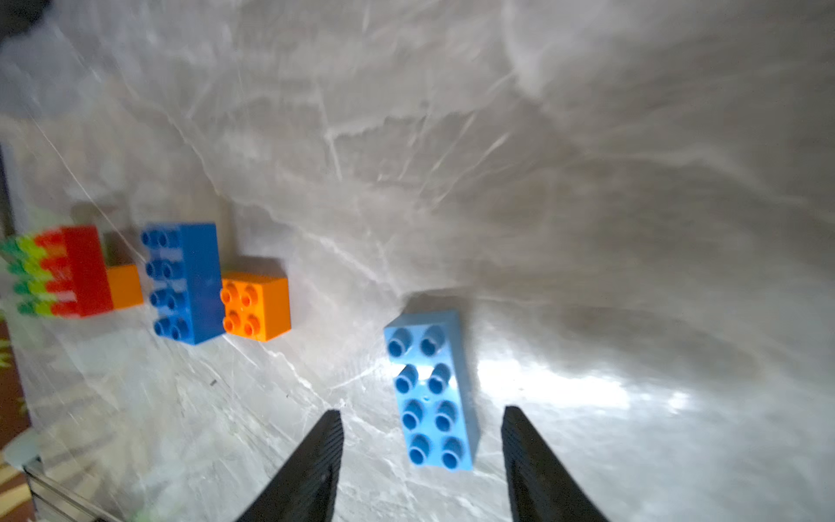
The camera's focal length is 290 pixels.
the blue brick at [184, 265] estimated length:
63 millimeters
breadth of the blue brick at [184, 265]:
39 millimeters
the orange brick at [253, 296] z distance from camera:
165 millimeters
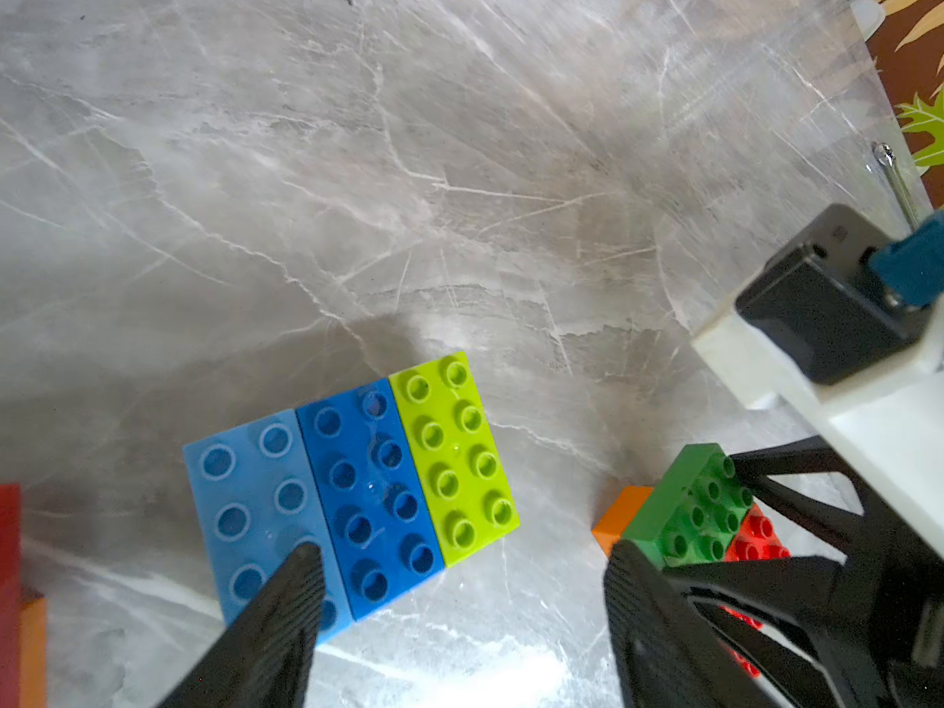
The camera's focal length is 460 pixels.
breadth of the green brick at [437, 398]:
30 millimeters
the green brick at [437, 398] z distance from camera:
166 millimeters
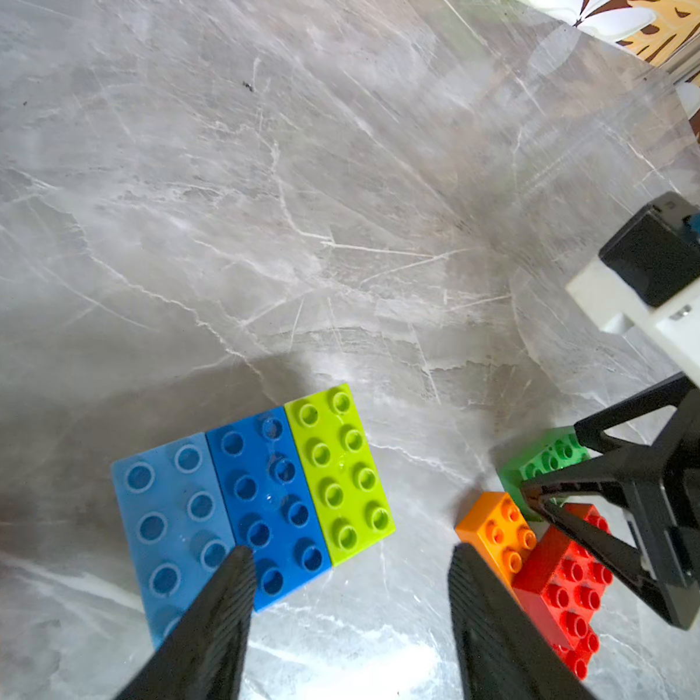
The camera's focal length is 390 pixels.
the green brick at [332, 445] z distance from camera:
167 millimeters
